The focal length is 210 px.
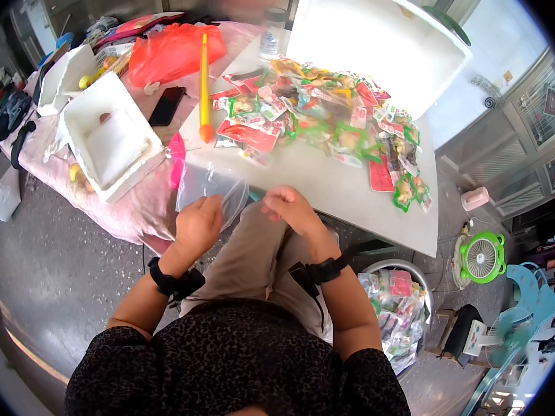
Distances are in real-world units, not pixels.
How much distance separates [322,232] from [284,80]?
1.491ft

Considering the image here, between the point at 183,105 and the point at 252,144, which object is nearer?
the point at 252,144

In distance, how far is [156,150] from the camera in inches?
17.43

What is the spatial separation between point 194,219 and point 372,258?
92.2cm

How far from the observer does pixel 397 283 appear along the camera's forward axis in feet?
2.46

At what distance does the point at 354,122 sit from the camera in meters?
0.51

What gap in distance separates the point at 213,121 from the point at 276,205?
285mm

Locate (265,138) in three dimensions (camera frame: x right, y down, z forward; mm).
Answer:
(-28, -160, 473)

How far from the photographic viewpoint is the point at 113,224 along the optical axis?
0.44 m

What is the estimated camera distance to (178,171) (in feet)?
1.47

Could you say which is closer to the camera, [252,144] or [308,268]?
[308,268]

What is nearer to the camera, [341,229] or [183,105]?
[183,105]

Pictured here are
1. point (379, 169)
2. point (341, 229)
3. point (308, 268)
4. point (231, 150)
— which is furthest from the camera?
point (341, 229)

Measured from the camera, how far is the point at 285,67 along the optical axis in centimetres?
55.2

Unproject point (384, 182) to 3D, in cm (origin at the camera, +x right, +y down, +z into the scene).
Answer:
(28.9, -6.8, 52.0)

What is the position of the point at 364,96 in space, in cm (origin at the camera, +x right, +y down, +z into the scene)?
(28.0, -35.2, 56.4)

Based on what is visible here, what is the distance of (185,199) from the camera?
44.6cm

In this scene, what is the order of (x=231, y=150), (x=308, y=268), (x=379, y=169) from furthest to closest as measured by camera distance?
(x=379, y=169), (x=231, y=150), (x=308, y=268)

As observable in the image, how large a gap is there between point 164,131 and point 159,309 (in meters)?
0.46

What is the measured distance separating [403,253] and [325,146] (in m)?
0.90

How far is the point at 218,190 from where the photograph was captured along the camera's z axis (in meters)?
0.40

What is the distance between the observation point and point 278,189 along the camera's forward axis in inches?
15.27

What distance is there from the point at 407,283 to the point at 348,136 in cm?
69.8
